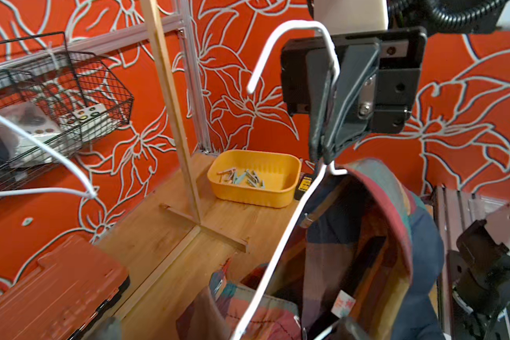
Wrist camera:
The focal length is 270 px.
- Where along the depth axis is the yellow plastic tray at x=277, y=166, counting from the camera?
- 78.7 centimetres
- If you measured the yellow plastic tray at x=277, y=166 with a tape, what would you get along its longest side?
- 25.1 centimetres
